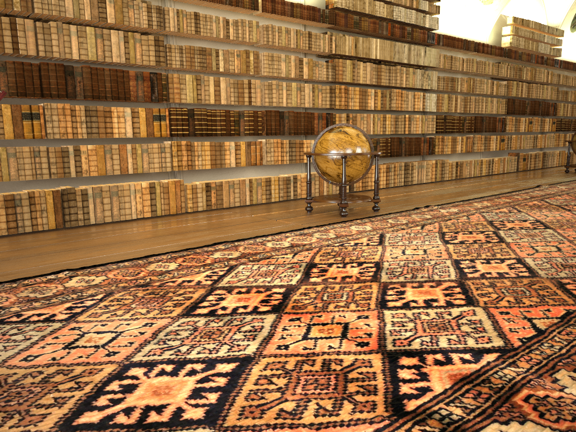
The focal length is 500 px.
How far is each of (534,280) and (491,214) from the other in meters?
3.62

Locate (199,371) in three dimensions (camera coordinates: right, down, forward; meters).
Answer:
(-0.47, 0.77, 2.65)

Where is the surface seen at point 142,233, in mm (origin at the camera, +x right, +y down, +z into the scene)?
(-1955, 96, 6680)

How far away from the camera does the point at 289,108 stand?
10.7 metres

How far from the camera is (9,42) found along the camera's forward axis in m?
6.63

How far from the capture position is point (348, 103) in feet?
36.2

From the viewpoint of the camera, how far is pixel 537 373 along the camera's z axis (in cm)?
258

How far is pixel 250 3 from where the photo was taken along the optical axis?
9033 millimetres

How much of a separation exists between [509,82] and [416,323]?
1486cm

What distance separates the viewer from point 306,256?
202 inches

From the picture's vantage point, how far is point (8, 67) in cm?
666

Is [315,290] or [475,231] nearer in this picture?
[315,290]

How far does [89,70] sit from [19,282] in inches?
161

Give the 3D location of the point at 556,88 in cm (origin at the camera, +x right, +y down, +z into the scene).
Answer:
(971, -496, 1802)

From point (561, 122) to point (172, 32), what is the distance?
1599 centimetres

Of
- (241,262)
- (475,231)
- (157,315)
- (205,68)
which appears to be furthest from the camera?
(205,68)

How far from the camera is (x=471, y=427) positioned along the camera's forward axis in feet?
6.93

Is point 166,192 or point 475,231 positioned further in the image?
point 166,192

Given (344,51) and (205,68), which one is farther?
(344,51)

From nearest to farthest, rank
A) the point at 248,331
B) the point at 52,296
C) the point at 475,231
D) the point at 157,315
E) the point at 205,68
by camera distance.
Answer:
1. the point at 248,331
2. the point at 157,315
3. the point at 52,296
4. the point at 475,231
5. the point at 205,68

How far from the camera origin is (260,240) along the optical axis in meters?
5.96

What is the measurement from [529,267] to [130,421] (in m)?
3.81

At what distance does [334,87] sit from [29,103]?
601 cm
